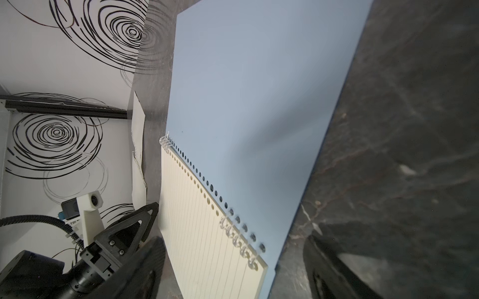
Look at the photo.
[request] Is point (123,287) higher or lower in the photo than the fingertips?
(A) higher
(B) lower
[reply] B
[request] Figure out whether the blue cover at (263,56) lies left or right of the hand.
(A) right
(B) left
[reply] A
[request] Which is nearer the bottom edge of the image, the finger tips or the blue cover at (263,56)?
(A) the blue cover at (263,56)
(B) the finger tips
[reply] B
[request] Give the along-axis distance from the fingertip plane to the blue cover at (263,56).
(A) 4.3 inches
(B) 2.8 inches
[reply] B
